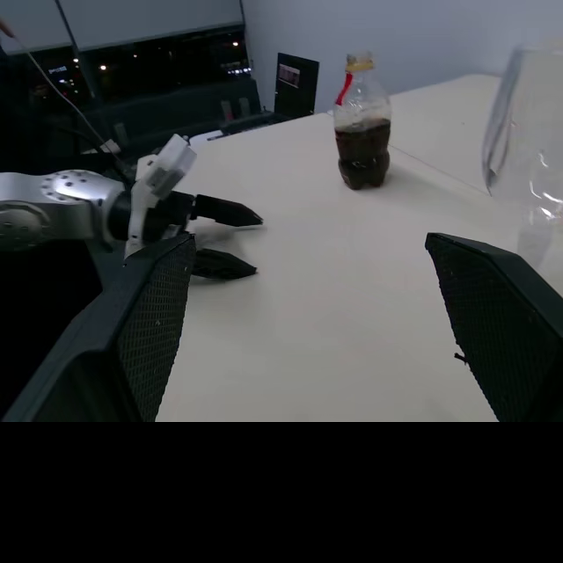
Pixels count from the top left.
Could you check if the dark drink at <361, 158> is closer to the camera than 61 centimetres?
Yes
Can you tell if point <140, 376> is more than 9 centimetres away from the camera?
No
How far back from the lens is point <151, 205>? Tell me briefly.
30.9 centimetres from the camera.
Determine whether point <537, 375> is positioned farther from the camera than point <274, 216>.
No
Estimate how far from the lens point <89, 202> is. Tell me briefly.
33.0 centimetres from the camera.
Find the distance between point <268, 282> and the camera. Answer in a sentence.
Its depth is about 32.0 centimetres.
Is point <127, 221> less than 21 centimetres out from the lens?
No
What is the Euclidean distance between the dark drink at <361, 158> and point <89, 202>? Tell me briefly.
~29.4 centimetres
